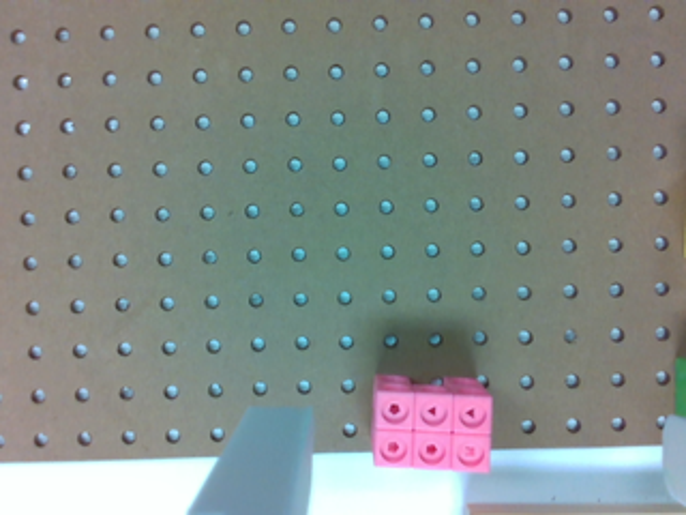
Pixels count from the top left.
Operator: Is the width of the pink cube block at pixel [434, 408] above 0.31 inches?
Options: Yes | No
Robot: Yes
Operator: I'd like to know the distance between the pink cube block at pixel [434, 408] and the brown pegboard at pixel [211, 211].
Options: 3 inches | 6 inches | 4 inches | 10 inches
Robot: 6 inches
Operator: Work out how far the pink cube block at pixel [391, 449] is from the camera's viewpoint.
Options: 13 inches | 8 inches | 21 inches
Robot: 13 inches
